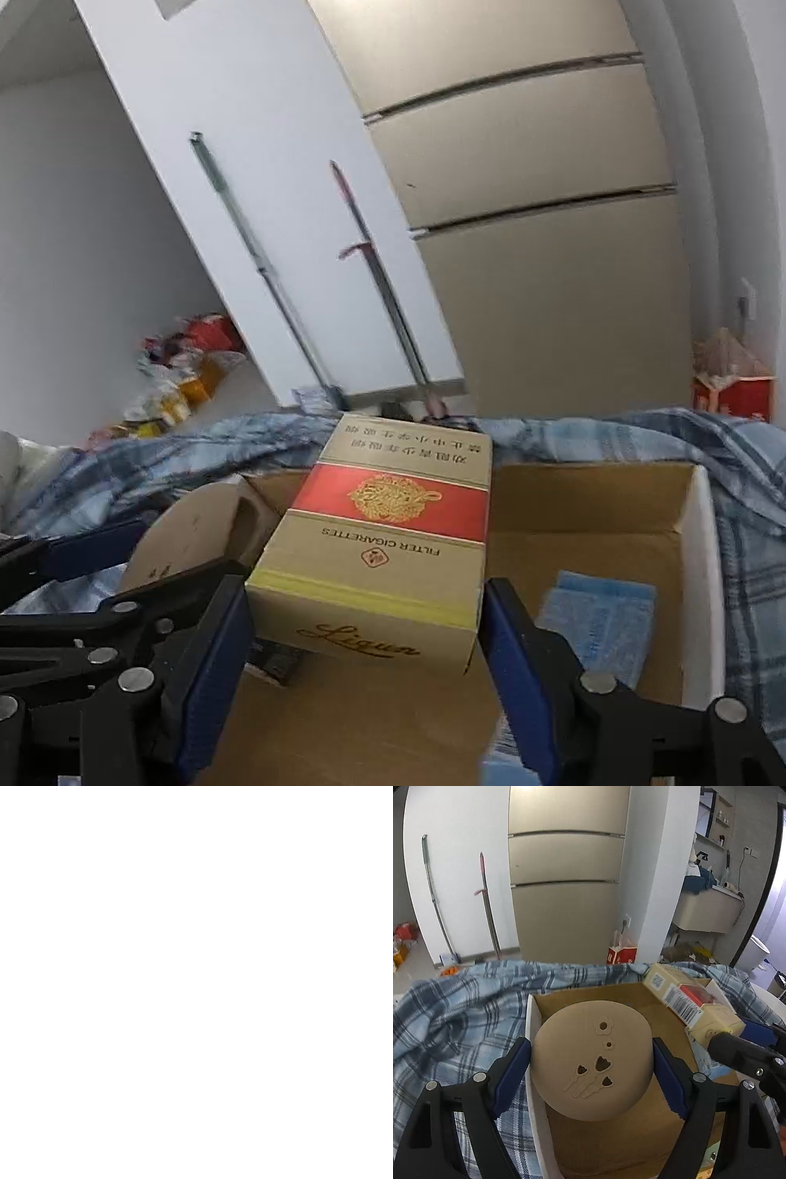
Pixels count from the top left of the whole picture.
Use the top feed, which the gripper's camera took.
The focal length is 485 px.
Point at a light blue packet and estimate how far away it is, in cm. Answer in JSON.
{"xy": [598, 630], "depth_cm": 14.7}
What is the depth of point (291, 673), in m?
0.211
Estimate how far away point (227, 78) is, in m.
1.131
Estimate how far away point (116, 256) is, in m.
2.609
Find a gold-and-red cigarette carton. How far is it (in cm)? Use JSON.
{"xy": [378, 535], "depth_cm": 12.6}
